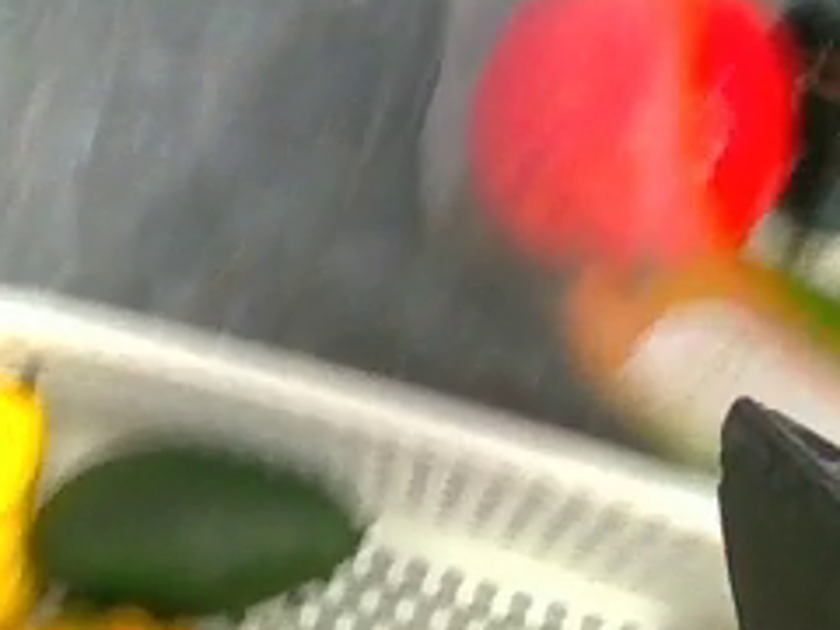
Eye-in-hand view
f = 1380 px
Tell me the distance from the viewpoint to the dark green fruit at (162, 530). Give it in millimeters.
411 mm
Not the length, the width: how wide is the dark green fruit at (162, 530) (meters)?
0.052 m
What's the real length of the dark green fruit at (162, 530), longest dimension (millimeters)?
101 mm
